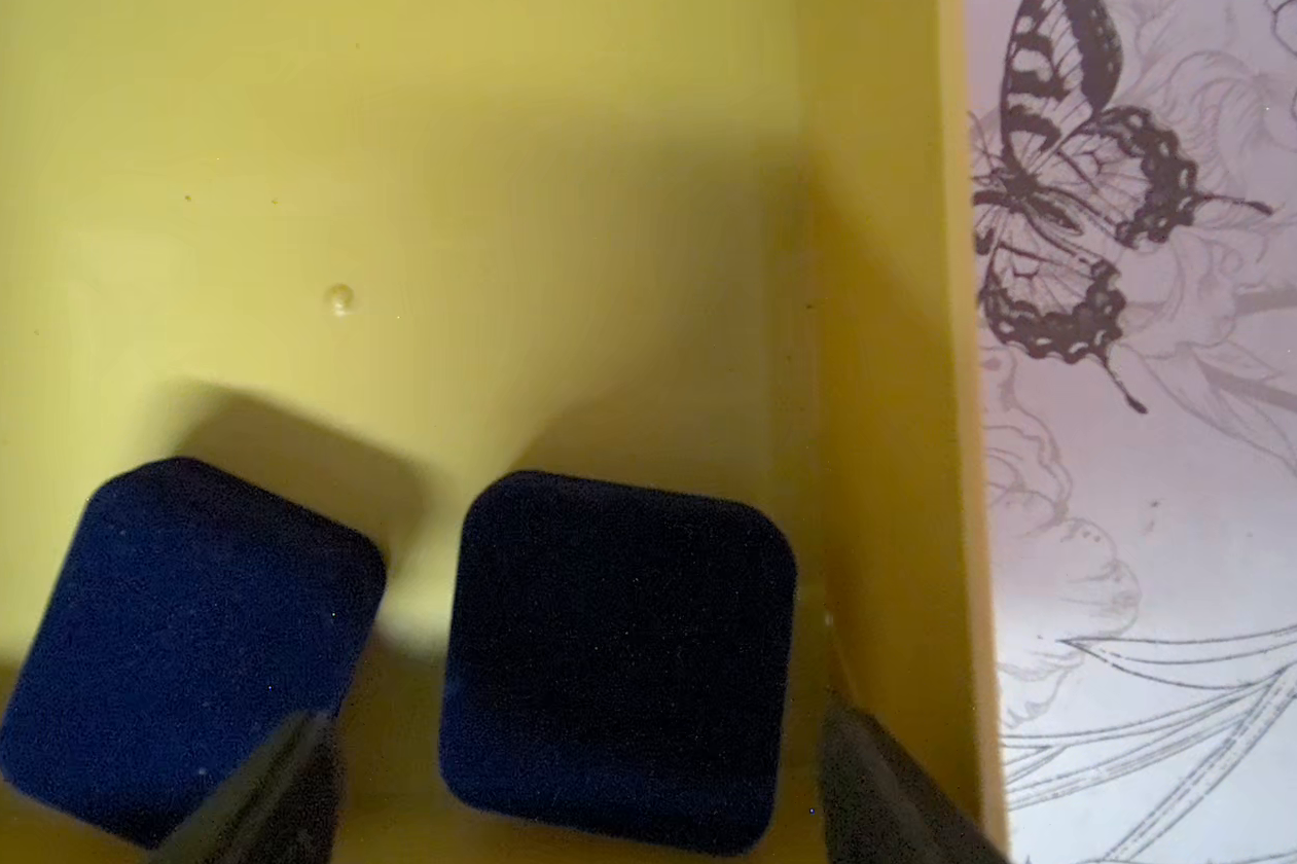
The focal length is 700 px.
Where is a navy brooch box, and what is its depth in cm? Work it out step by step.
Position in the image: (615, 662)
Edge pixels: (449, 637), (788, 687)
Apparent span = sqrt((788 - 449)^2 + (687 - 637)^2) = 343 px
Physical span: about 6.0 cm
Depth = focal length * physical span / apparent span = 700 * 6.0 / 343 = 12.2 cm
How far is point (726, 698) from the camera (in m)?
0.121
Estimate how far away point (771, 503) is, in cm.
14.3
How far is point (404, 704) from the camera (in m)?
0.147
